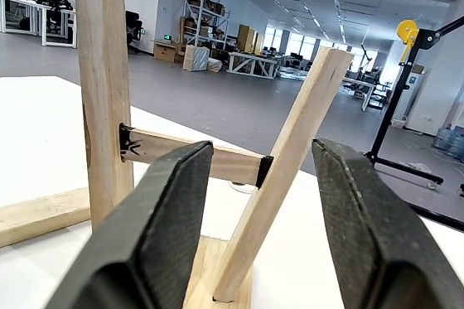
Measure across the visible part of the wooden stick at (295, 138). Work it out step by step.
Physical size ≈ 21.0 cm
Endpoints: (217, 300), (338, 50)
Apparent size = √((338 - 217)² + (300 - 50)²) = 278 px
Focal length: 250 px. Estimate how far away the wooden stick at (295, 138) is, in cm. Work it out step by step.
Depth = focal length · physical size / apparent size = 250 · 21.0 / 278 = 18.9 cm
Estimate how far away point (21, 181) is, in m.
0.315
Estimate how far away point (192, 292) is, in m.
0.204
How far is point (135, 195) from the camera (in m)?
0.064
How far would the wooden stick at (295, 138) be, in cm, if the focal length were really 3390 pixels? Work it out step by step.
Depth = focal length · physical size / apparent size = 3390 · 21.0 / 278 = 256.1 cm
